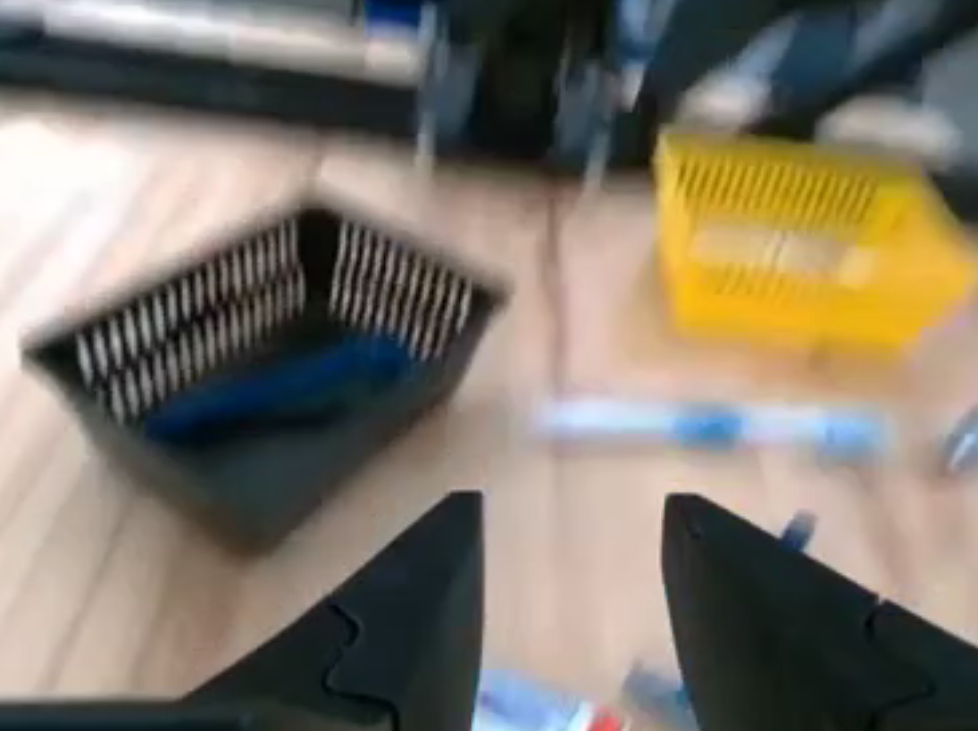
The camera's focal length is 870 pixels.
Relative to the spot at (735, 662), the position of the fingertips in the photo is higher.
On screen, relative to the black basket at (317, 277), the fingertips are lower.
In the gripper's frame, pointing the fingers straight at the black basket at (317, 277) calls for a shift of 9.7 centimetres left and 3.5 centimetres down.
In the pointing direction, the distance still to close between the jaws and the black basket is 30.6 centimetres.
